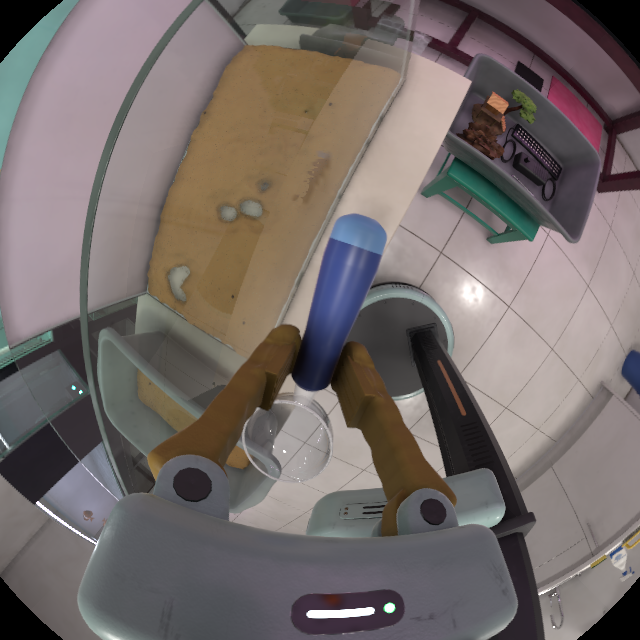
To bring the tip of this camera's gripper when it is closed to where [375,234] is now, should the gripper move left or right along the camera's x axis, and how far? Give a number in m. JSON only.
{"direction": "right", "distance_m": 0.025}

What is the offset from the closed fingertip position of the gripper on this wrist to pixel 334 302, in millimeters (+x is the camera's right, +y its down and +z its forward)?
(8, -28, -27)

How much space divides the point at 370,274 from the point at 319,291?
0.02m

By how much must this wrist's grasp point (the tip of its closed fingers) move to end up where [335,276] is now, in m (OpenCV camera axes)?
(0.009, -0.039, -0.030)

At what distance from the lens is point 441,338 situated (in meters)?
0.75

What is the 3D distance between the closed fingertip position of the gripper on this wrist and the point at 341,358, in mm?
16

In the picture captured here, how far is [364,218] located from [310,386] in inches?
3.34

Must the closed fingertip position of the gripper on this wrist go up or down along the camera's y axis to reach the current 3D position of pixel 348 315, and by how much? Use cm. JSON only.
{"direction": "up", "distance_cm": 2.2}

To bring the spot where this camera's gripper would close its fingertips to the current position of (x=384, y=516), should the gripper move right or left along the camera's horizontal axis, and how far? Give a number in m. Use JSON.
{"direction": "right", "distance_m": 0.023}

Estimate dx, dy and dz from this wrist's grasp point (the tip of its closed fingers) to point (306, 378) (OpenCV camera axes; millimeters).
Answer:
(-5, 9, -12)

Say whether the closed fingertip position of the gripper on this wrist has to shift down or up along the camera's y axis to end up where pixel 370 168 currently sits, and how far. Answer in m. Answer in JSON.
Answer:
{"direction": "up", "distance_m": 0.258}

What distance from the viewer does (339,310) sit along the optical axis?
10.9 cm

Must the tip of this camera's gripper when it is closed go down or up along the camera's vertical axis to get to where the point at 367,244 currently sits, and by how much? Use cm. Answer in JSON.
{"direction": "up", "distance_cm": 5.1}

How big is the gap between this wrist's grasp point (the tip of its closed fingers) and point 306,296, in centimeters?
29.1

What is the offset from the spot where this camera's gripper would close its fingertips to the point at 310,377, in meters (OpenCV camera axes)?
(-0.003, 0.009, -0.012)

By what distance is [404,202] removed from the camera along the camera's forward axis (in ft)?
1.11

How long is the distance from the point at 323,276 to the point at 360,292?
18 mm

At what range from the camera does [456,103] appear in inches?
10.16

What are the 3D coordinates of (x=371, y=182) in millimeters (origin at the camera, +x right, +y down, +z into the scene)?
(80, -215, 340)

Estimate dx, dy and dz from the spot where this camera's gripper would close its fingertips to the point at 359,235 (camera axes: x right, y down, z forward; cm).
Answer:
(1.8, -5.5, -3.8)
